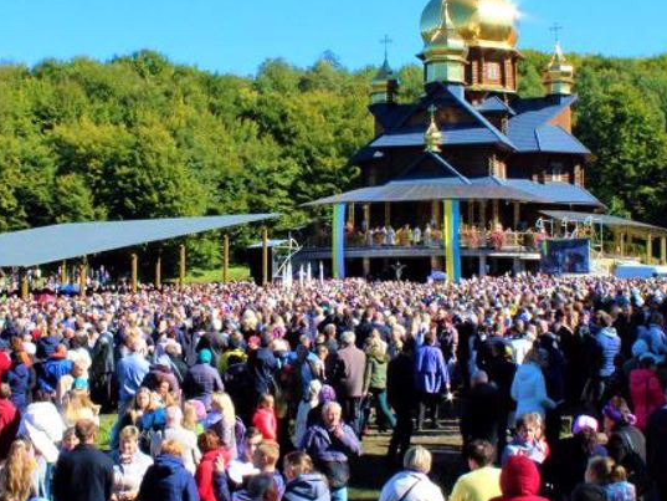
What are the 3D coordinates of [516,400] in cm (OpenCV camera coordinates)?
(172, 142, 1216)

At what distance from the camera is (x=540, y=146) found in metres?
64.0

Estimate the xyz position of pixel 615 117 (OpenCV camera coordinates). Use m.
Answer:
(16.86, -7.97, 77.25)

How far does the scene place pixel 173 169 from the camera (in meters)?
65.1

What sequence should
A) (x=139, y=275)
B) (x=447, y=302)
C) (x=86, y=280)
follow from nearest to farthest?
(x=447, y=302)
(x=86, y=280)
(x=139, y=275)

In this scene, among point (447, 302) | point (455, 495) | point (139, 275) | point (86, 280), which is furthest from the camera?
point (139, 275)

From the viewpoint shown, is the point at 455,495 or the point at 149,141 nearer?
the point at 455,495

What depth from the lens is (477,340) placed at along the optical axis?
16.5 meters

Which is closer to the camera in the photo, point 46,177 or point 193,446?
point 193,446

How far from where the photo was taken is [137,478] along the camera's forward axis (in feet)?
28.2

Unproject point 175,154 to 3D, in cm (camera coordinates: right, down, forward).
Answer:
(-821, -497, 6593)

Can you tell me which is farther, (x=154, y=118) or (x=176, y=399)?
(x=154, y=118)

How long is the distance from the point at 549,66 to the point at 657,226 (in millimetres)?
10668

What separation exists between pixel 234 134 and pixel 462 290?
162ft

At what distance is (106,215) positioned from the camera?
6576 cm

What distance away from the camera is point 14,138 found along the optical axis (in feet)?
225

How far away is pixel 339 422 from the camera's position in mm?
9483

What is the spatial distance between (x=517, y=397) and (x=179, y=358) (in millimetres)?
5853

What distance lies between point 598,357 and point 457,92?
49.6m

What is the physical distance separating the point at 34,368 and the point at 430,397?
4.60 metres

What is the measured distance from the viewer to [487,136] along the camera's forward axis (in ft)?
199

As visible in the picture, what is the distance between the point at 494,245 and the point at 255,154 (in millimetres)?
25363

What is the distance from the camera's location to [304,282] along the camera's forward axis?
37191 millimetres
